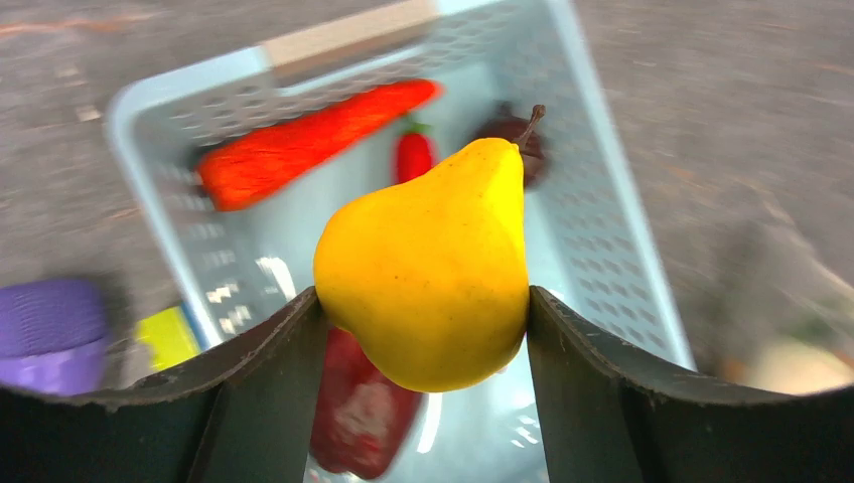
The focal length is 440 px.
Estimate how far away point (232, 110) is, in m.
0.201
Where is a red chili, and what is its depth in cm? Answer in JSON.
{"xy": [413, 156], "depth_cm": 25.1}
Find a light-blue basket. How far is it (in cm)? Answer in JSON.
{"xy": [500, 47], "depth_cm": 26.6}
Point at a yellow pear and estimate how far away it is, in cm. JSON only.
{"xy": [422, 271], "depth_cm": 11.7}
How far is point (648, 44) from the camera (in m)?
0.322
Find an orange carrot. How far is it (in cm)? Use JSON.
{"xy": [244, 170], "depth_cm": 21.9}
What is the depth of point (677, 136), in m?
0.330
